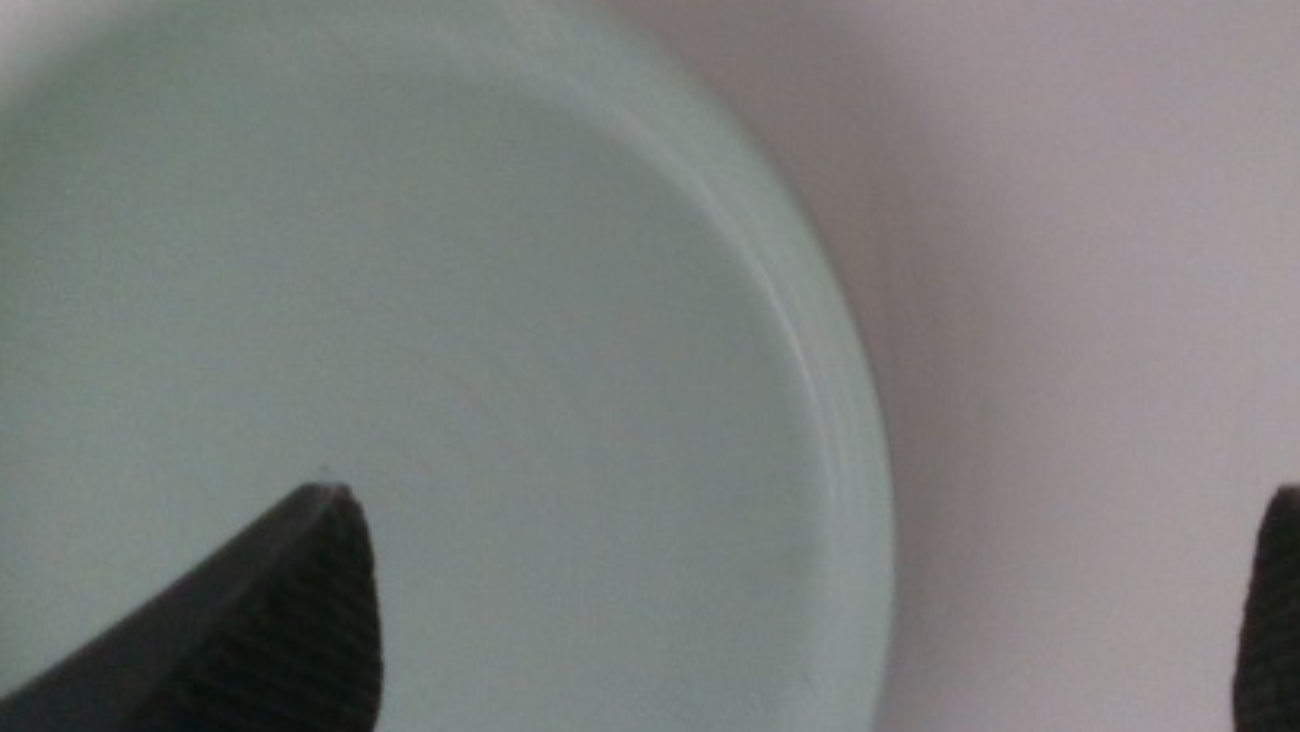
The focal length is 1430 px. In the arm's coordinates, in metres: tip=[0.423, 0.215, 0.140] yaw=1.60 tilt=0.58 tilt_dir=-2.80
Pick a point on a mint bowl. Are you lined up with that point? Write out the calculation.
Mint bowl: pixel (350, 381)
Going straight down, the gripper lands at: (911, 551)
Error right in the picture ≈ -0.098 m
Error up in the picture ≈ 0.028 m
Picture right, in the arm's axes = (cos(yaw), sin(yaw)) = (cos(1.60), sin(1.60)) = (-0.029, 1.000)
Picture up, in the arm's axes = (-sin(yaw), cos(yaw)) = (-1.000, -0.029)
Move = error right × picture right + error up × picture up = -0.098 × (-0.029, 1.000) + 0.028 × (-1.000, -0.029) = (-0.025, -0.099) m
New position = tip + move = (0.423, 0.215) + (-0.025, -0.099) = (0.398, 0.116) m
Distance to move = √((-0.025)² + (-0.099)²) = 0.102 m
Lined up (within 0.02 m)? 0.102 ≥ 0.02, so no
